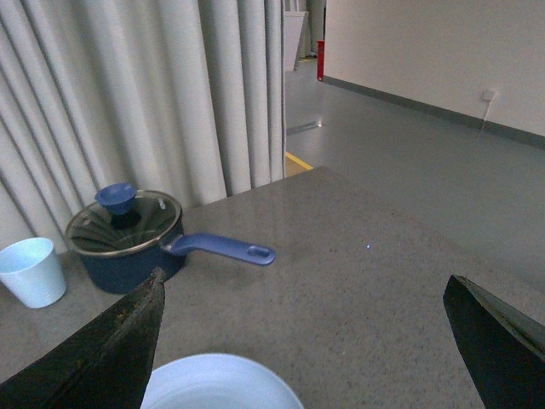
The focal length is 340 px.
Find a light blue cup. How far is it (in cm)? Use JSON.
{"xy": [31, 272], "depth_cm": 44.5}
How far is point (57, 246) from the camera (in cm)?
57.1
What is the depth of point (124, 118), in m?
0.558
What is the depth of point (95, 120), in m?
0.521
